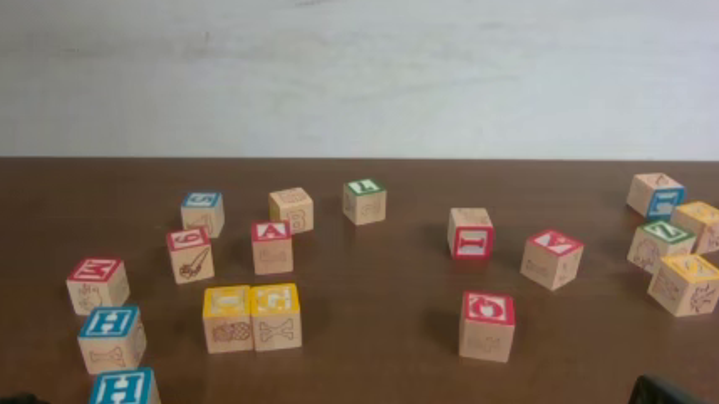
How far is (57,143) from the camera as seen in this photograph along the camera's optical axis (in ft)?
2.039

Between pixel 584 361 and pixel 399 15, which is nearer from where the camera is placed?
pixel 584 361

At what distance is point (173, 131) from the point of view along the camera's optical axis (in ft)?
2.020

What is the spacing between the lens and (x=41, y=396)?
1.019 feet

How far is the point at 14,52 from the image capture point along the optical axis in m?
0.573

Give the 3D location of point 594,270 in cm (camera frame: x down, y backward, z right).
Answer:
(5.5, -44.2, 18.6)

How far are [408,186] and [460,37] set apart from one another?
162 mm

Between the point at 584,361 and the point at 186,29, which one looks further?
the point at 186,29

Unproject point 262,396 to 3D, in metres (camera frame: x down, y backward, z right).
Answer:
(0.116, -0.316, -0.058)

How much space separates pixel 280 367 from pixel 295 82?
0.346m

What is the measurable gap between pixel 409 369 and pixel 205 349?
134 millimetres

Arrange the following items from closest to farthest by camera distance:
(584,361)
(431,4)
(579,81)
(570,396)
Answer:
(570,396)
(584,361)
(431,4)
(579,81)

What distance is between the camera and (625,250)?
46.9cm

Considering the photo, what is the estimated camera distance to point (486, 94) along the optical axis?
604 mm

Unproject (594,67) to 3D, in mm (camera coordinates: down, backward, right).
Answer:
(-140, -593, 245)

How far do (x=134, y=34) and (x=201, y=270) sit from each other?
29.5 centimetres

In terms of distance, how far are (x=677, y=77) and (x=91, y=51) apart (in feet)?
2.049

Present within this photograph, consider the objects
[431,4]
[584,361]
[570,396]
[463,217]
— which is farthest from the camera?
[431,4]

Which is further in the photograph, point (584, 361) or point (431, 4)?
point (431, 4)

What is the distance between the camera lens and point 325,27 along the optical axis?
0.567 meters

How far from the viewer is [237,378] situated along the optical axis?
32.9 cm

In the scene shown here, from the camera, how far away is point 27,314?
37.6 centimetres

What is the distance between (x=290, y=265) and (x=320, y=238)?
0.054 meters
